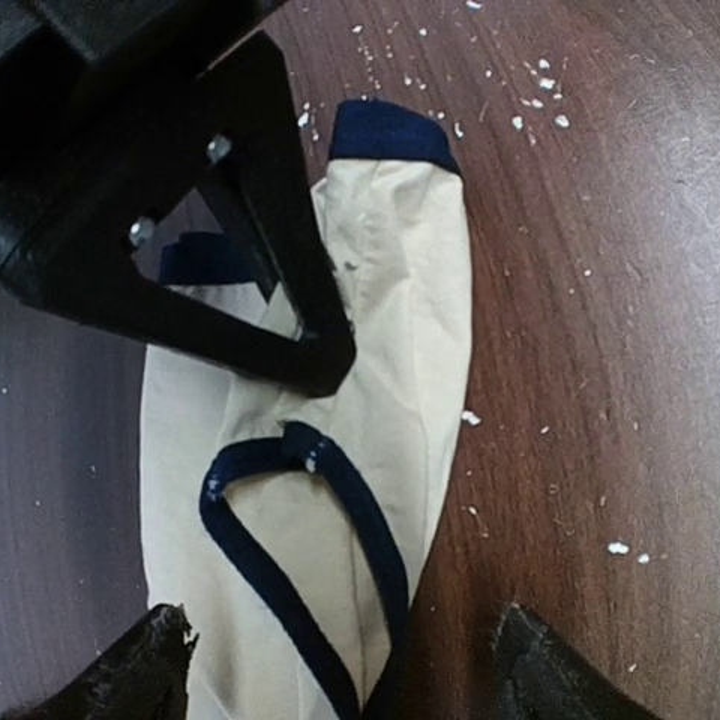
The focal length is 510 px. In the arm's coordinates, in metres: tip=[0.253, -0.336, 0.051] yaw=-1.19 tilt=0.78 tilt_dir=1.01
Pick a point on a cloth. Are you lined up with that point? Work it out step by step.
Cloth: pixel (290, 509)
Going straight down, the gripper lands at: (392, 608)
Gap right in the image ≈ -0.018 m
Gap up in the image ≈ 0.025 m
Image right, in the arm's axes = (cos(yaw), sin(yaw)) = (cos(-1.19), sin(-1.19)) = (0.372, -0.928)
Image up, in the arm's axes = (-sin(yaw), cos(yaw)) = (0.928, 0.372)
Move = gap right × image right + gap up × image up = -0.018 × (0.372, -0.928) + 0.025 × (0.928, 0.372) = (0.017, 0.026) m
Goal = tip + move = (0.253, -0.336) + (0.017, 0.026) = (0.270, -0.310) m
Distance to move = √(0.017² + 0.026²) = 0.031 m
Lined up (within 0.02 m)? 0.031 ≥ 0.02, so no
